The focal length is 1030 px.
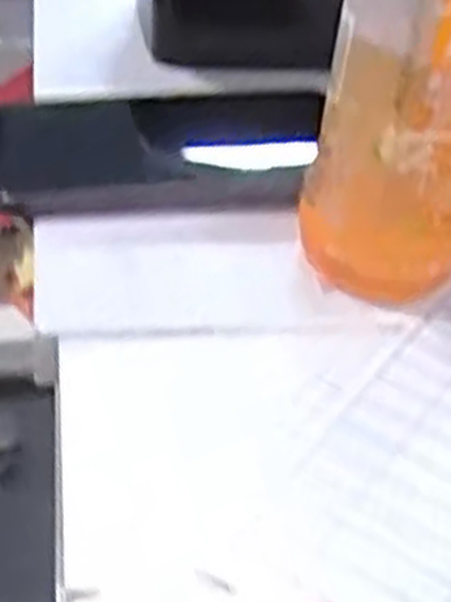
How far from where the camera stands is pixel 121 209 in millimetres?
421

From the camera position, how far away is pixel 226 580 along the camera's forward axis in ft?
0.944

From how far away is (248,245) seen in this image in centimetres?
41.3

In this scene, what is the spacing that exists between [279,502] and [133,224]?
5.94 inches

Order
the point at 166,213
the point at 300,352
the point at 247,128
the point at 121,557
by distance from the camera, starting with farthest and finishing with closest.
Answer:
the point at 247,128 → the point at 166,213 → the point at 300,352 → the point at 121,557

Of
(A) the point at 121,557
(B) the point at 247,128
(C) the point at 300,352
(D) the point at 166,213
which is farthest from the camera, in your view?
(B) the point at 247,128

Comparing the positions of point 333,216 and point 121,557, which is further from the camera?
point 333,216

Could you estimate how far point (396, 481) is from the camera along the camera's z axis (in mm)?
318

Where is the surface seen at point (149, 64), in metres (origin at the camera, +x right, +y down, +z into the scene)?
(-0.040, -0.123, 0.529)

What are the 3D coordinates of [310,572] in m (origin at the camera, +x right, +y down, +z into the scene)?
(0.023, 0.075, 0.289)

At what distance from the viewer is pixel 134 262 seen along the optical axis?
0.392m

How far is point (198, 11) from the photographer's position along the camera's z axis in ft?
1.748

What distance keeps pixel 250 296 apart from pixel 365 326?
44 millimetres

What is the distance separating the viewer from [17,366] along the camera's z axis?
56.0 cm

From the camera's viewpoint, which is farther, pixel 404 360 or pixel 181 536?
pixel 404 360

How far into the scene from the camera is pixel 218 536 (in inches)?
11.69

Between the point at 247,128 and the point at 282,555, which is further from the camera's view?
the point at 247,128

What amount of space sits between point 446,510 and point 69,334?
5.49 inches

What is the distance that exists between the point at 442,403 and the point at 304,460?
5.8 cm

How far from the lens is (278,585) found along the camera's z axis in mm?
286

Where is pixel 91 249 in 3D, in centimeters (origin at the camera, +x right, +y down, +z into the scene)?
(-5.2, -2.0, 40.0)

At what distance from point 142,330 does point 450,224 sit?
0.379 feet

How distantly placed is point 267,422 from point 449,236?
10.1 centimetres
